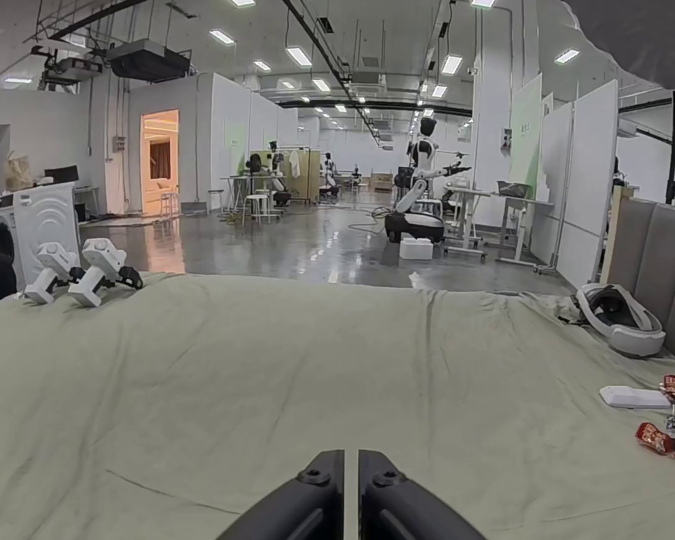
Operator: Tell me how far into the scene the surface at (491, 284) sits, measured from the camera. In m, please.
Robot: The surface at (491, 284) sits 2.781 m from the camera.
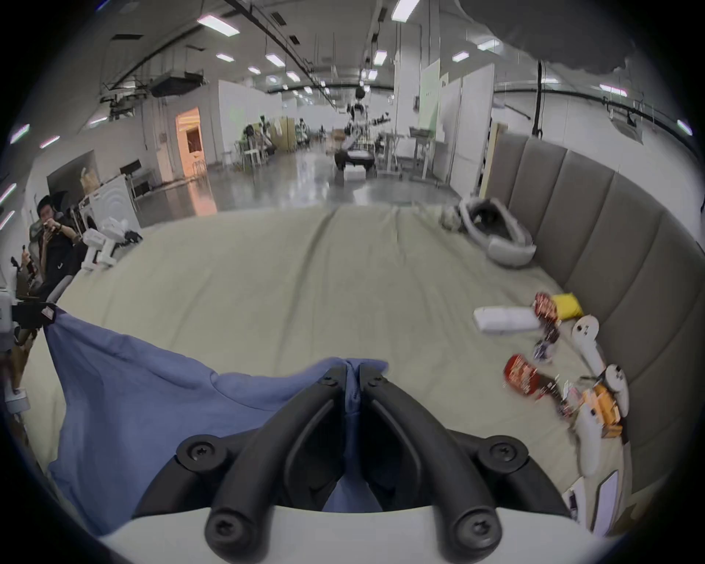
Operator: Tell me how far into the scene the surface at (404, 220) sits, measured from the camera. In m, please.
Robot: The surface at (404, 220) sits 0.598 m from the camera.
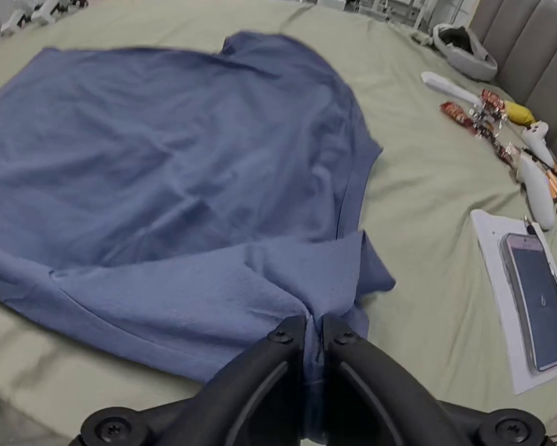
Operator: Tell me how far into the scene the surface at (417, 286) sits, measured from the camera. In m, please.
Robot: The surface at (417, 286) sits 0.210 m from the camera.
